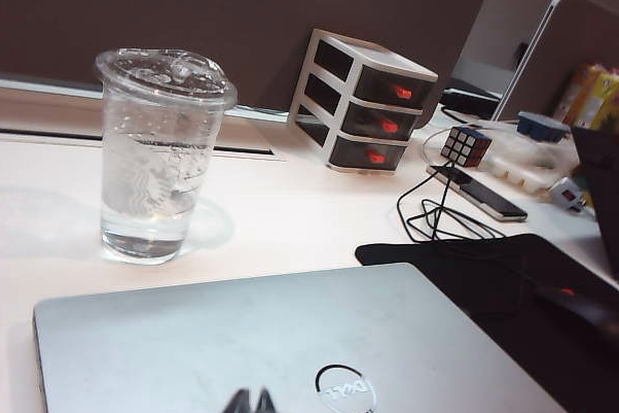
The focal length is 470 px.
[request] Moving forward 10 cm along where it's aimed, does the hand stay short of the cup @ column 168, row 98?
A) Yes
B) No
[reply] A
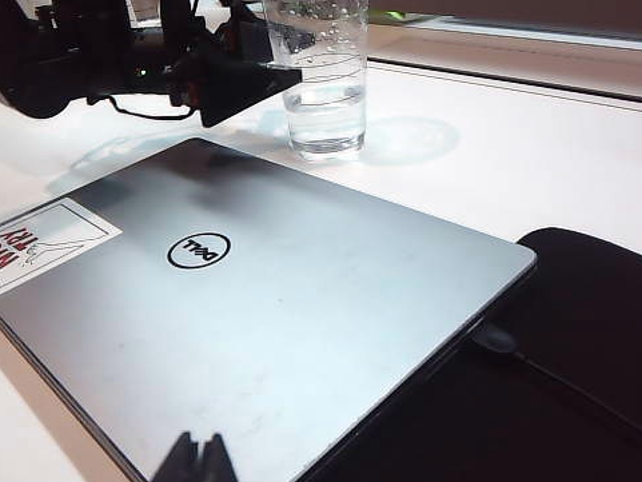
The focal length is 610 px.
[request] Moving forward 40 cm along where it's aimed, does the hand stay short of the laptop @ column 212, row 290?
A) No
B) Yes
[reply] A
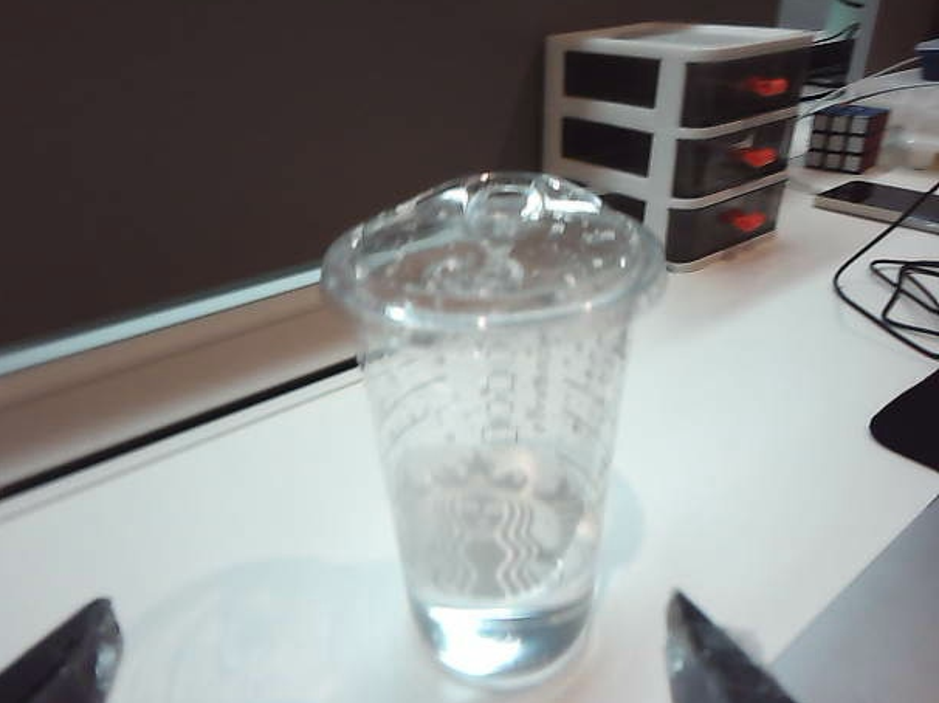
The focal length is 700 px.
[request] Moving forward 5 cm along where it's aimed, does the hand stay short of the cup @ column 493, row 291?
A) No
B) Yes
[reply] B
